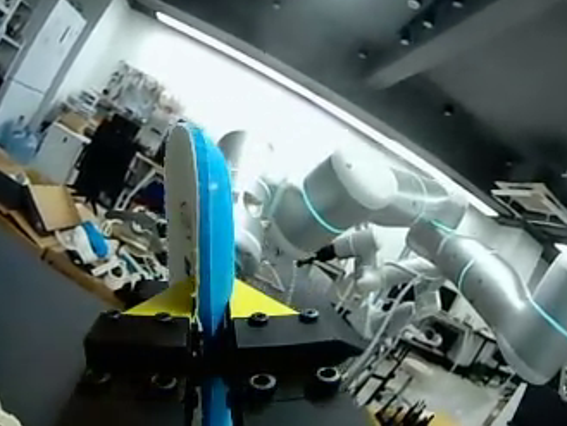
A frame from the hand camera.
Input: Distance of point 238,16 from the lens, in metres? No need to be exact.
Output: 4.11 m
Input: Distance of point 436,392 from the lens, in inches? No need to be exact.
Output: 145 in
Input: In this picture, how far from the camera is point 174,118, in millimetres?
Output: 4585 mm
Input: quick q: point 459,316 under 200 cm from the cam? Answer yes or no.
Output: no
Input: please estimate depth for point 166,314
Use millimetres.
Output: 87 mm
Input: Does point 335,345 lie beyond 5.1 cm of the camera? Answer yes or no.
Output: yes
